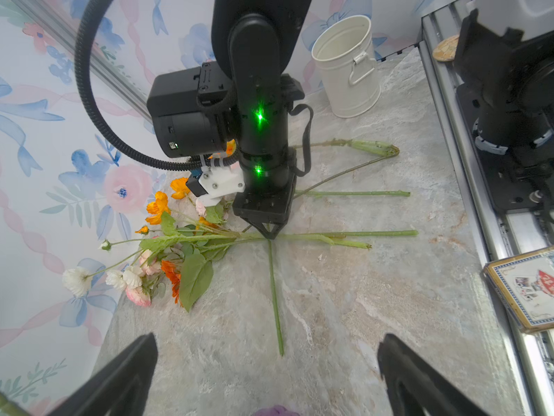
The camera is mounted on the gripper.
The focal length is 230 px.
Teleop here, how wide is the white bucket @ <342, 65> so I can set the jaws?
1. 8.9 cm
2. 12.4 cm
1
